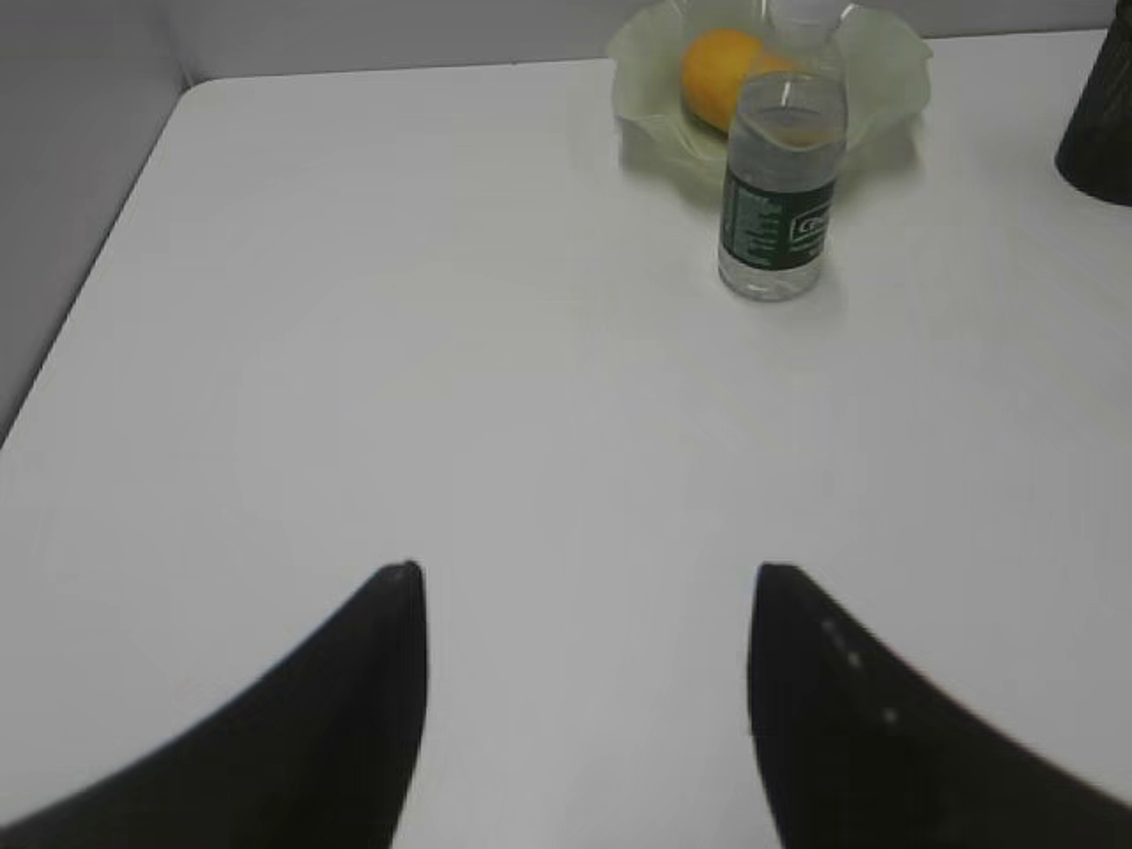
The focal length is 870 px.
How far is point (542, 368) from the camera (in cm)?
47.6
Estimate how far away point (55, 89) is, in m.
0.52
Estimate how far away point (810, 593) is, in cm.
10.8
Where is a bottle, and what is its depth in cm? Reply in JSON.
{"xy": [791, 114], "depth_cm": 42.3}
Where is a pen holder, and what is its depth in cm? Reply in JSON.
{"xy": [1093, 154], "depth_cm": 53.6}
